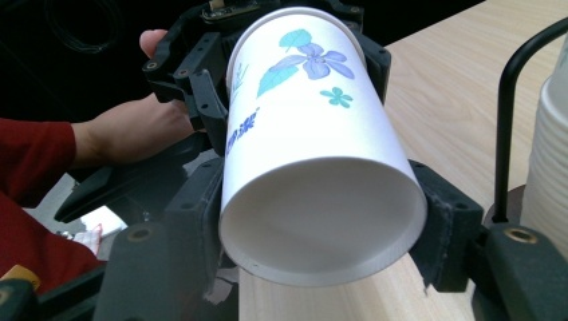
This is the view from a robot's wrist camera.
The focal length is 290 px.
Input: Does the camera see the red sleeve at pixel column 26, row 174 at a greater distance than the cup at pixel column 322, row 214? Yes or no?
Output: yes
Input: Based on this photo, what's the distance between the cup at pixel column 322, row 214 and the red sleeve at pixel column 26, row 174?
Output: About 43.3 cm apart.
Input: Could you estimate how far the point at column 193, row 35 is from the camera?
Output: It's roughly 16.8 cm from the lens.
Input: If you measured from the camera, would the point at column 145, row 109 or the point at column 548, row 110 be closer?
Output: the point at column 548, row 110
